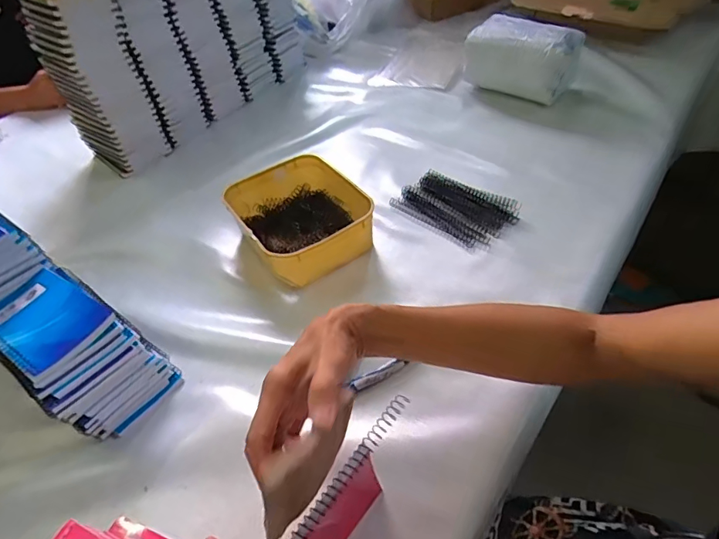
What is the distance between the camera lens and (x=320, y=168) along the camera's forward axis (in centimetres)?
70.7

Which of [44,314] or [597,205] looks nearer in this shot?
[44,314]

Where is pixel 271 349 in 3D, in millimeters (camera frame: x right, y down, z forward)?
(-101, 93, 538)

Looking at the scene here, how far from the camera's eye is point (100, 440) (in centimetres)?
48.2

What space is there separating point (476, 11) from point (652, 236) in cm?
79.6

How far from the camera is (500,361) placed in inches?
15.62

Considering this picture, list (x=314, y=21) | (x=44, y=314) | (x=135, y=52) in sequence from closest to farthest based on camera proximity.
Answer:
(x=44, y=314) < (x=135, y=52) < (x=314, y=21)

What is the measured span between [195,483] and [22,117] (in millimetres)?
1013

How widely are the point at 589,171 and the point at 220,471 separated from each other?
643 millimetres

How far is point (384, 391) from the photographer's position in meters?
0.48

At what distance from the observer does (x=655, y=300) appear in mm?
1388

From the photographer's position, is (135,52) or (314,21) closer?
(135,52)

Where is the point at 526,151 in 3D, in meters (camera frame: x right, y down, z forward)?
(0.267, -0.188, 0.727)

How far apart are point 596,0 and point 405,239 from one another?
2.728 feet

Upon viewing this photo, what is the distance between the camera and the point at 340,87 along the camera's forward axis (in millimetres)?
1029

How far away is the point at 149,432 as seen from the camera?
0.49 meters

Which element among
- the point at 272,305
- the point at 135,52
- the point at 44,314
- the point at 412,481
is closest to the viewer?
the point at 412,481

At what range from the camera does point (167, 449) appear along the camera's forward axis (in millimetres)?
471

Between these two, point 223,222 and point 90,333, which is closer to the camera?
point 90,333

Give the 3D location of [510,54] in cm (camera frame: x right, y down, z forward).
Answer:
(27.9, -39.7, 84.0)

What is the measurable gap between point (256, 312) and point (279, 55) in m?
0.70

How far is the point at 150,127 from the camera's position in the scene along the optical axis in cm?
85.0

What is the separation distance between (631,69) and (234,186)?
2.858ft
